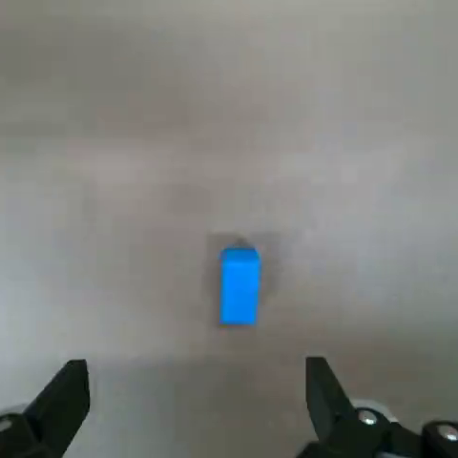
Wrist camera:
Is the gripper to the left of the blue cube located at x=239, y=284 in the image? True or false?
true
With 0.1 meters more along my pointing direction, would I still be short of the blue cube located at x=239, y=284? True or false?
false
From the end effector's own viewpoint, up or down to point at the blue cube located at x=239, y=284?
In the picture, up.
